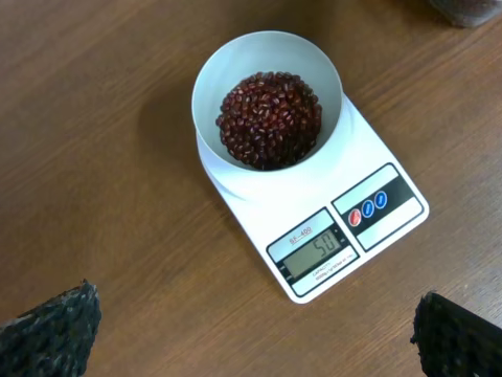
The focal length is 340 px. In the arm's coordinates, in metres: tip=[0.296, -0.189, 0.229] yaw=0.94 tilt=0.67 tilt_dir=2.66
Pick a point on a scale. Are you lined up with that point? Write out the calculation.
Scale: at (323, 211)
Spot straight below the gripper: (288, 276)
Offset right in the image ~ 0.033 m
Offset up in the image ~ 0.059 m
Image right, in the arm's axes = (cos(yaw), sin(yaw)) = (cos(0.94), sin(0.94)) = (0.590, 0.808)
Image up, in the arm's axes = (-sin(yaw), cos(yaw)) = (-0.808, 0.590)
Move = offset right * image right + offset up * image up = 0.033 * (0.590, 0.808) + 0.059 * (-0.808, 0.590) = (-0.028, 0.061) m
New position = tip + move = (0.296, -0.189) + (-0.028, 0.061) = (0.268, -0.128) m
Distance to move = sqrt((-0.028)**2 + 0.061**2) = 0.067 m
Lined up (within 0.02 m)? 0.067 >= 0.02, so no
